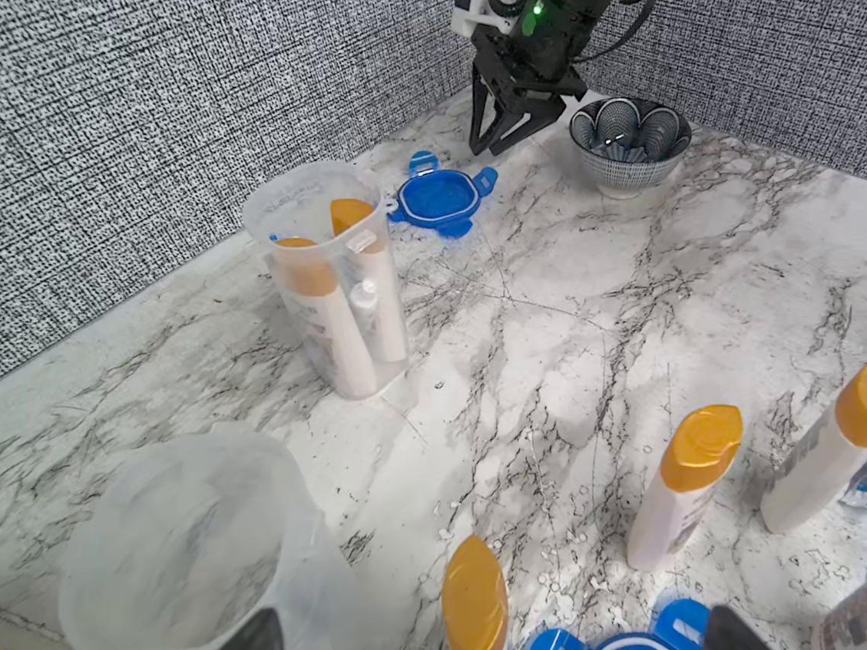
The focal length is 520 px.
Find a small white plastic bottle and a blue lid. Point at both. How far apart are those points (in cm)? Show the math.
Small white plastic bottle: at (702, 450), depth ≈ 21.1 cm
Blue lid: at (441, 198), depth ≈ 50.8 cm
Offset across the image ≈ 21.5 cm
Depth offset = 50.8 − 21.1 = 29.7 cm
Distance = √(offset across the image² + depth offset²) = √(21.5² + 29.7²) = 36.7 cm
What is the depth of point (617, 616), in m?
0.28
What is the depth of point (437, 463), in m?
0.34
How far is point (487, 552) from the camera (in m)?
0.19
